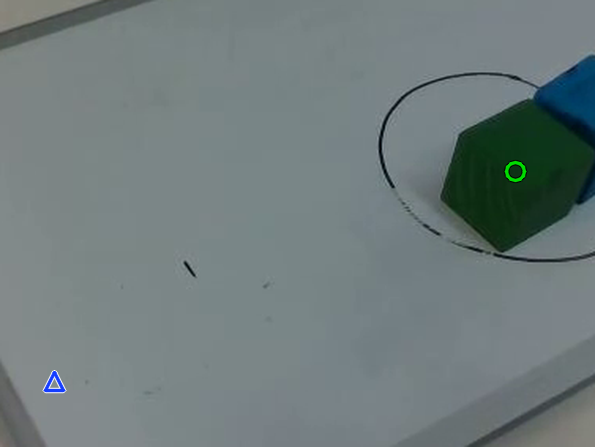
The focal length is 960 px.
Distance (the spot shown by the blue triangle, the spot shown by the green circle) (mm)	247
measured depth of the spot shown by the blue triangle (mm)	448
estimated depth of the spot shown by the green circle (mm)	491
